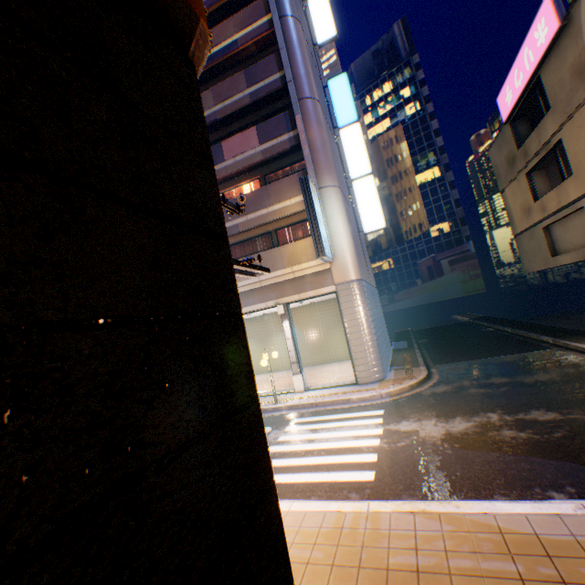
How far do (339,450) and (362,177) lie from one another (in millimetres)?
15322

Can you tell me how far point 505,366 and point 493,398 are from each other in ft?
12.8

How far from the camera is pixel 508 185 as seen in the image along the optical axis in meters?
17.7

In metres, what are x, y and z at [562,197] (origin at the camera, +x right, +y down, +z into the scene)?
(11.98, -4.19, 12.97)

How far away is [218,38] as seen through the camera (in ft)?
51.1

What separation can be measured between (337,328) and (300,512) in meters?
15.9

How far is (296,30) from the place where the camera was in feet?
47.6

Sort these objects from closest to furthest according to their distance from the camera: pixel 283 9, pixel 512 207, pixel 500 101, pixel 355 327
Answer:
pixel 355 327, pixel 283 9, pixel 500 101, pixel 512 207

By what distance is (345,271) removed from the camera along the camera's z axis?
13.0 m

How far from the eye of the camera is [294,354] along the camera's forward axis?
45.1 ft

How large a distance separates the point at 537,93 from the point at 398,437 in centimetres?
1705

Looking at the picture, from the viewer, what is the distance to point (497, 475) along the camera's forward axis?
5.15m

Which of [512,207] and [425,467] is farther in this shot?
[512,207]

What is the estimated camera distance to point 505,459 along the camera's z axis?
557 centimetres

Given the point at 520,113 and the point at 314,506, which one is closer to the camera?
the point at 314,506

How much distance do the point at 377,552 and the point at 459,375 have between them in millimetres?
9685

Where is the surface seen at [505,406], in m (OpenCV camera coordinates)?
(5.76, 3.08, 7.93)

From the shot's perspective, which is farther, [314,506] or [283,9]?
[283,9]

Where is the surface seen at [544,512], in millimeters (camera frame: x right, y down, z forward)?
(3346, 2921, 3887)

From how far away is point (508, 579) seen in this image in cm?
312

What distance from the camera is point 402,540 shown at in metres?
3.92

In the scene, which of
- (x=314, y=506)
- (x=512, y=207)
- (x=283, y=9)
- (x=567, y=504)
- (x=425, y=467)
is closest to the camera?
(x=567, y=504)

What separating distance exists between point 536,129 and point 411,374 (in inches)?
503
